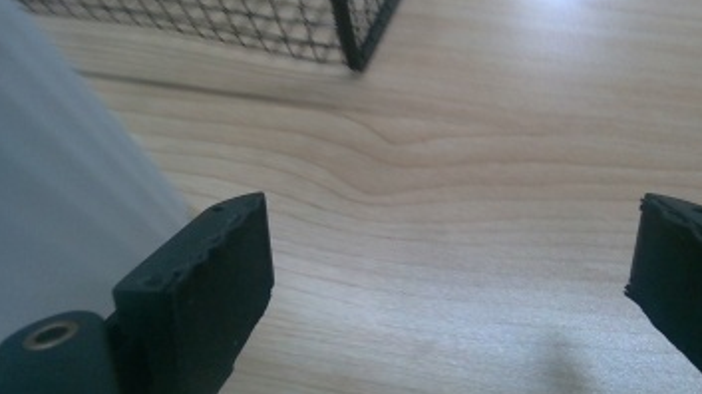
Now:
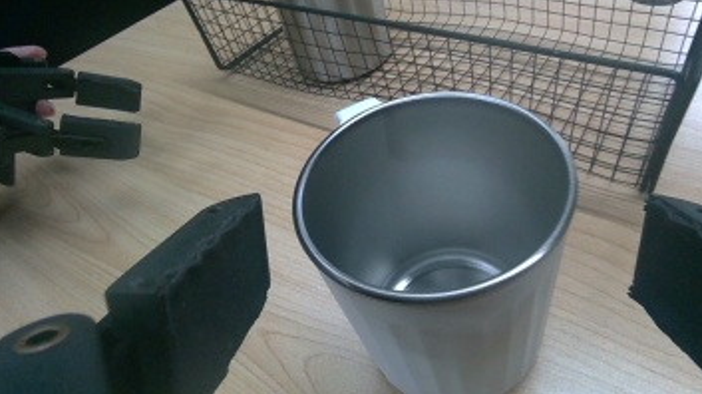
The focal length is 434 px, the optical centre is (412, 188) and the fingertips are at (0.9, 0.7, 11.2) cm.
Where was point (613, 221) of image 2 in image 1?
[316, 110]
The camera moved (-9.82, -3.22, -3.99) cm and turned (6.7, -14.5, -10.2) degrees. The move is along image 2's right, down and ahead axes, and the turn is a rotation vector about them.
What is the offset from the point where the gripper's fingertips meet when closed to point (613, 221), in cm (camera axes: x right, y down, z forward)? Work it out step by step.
Same point in image 1: (316, 110)
Lens distortion: small
With the camera's turn undone = (316, 110) rotated by (-6.7, 14.5, 10.2) degrees = (438, 157)
Disparity in x = 438 - 613 = -175 px
Pixels from centre = 438 - 412 = 26 px
Depth = (focal length * move right - pixels from centre * move ahead) / disparity = (434 * (-9.82) - 26 * (-3.99)) / (-175) = (-4261.88 - (-103.74)) / (-175) = -4158.14 / (-175) = 23.8 cm
Right of the camera = (x - centre x) * depth / focal length = (613 - 412) * 23.8 / 434 = 11.0 cm
Down from the camera = (y - centre y) * depth / focal length = (221 - 188) * 23.8 / 434 = 1.8 cm
Offset = (right, down, depth) - fingertips = (11.0, 1.8, 23.8) - (0.9, 0.7, 11.2) = (10.1, 1.1, 12.6) cm
Is that point where the fingertips would close? no
